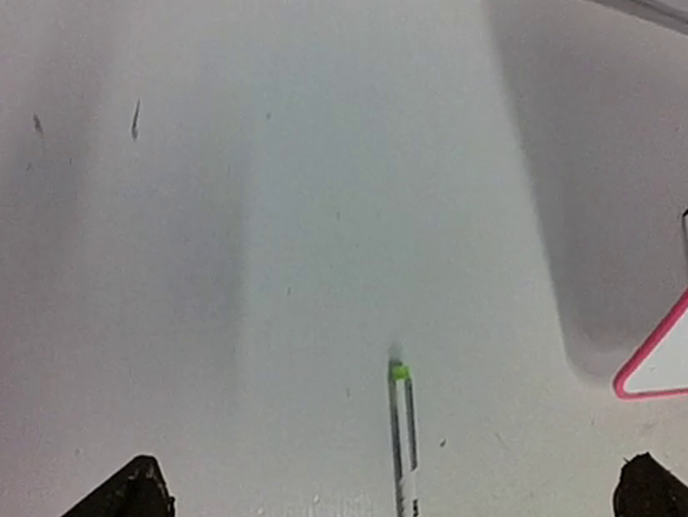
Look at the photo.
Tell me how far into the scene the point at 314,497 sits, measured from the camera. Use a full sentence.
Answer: The point at 314,497 sits 0.293 meters from the camera.
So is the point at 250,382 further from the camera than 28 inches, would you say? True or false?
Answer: False.
